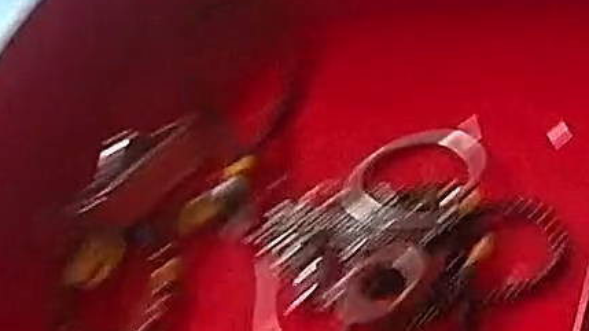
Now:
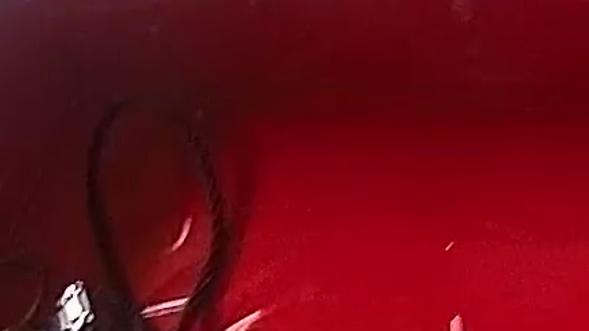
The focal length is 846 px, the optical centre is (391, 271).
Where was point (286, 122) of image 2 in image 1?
[339, 13]
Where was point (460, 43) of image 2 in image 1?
out of view
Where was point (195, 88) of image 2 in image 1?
out of view
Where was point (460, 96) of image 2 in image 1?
out of view
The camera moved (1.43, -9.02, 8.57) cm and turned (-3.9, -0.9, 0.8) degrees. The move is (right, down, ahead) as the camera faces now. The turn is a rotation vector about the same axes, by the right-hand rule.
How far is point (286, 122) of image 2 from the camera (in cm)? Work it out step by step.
In image 1: (339, 13)
Lens distortion: too large to triangulate
Depth by eye: about 26.9 cm
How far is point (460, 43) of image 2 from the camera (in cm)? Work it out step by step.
In image 1: out of view, so can't triangulate
Depth by eye: about 22.2 cm
